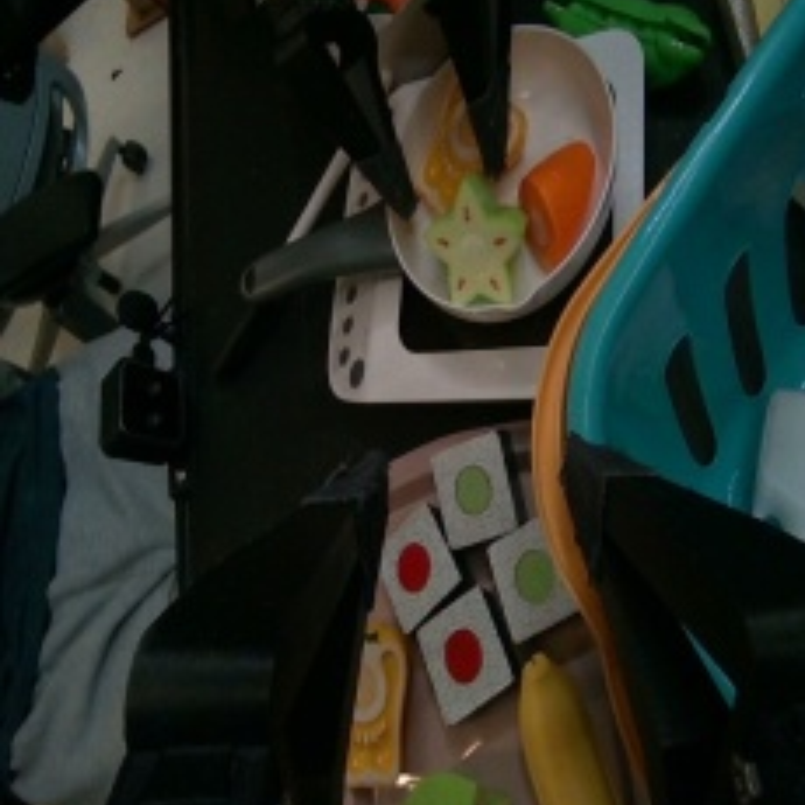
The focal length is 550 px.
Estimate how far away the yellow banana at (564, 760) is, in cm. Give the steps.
Real size ~ 2.9 cm
Edge pixels: (530, 773), (596, 749)
Size in the image = sqrt((596 - 530)**2 + (773 - 749)**2) = 70 px
Depth = focal length * real size / size in the image = 550 * 2.9 / 70 = 22.8 cm
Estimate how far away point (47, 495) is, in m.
0.591
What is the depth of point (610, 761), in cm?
24.0
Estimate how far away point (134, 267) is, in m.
1.827
